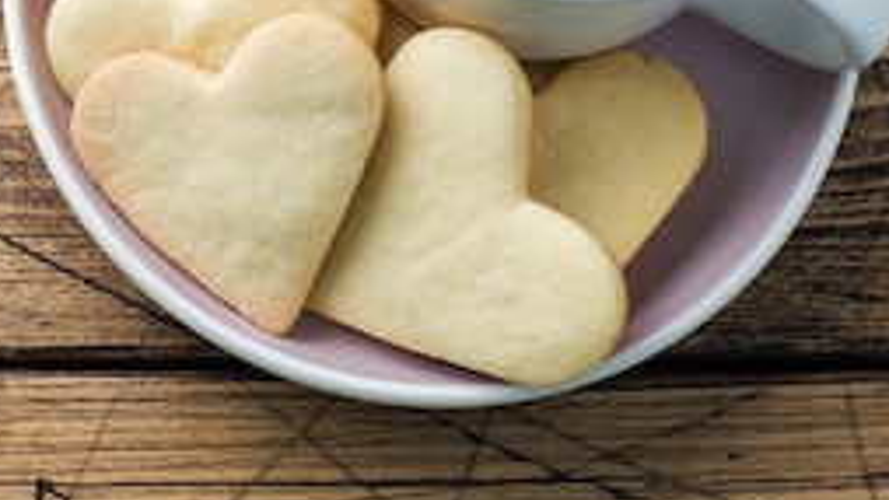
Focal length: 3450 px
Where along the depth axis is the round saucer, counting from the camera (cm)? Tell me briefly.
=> Estimated at 64 centimetres.
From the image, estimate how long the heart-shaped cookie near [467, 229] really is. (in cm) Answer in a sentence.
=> I'd guess 6 centimetres.
